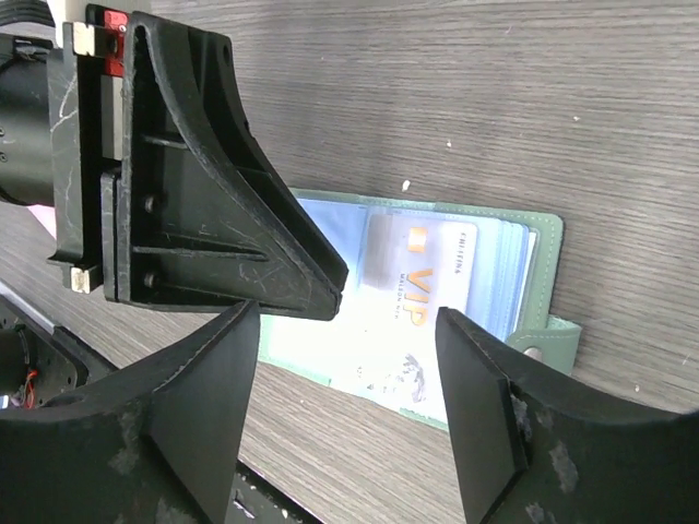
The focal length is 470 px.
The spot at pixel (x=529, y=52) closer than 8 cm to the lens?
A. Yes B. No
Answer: B
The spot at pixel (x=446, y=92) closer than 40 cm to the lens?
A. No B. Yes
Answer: B
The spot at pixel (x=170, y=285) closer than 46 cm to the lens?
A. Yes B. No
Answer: A
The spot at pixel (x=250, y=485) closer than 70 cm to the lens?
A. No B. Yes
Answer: B
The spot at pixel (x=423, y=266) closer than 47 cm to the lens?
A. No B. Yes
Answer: B
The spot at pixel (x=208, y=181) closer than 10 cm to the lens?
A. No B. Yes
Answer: A
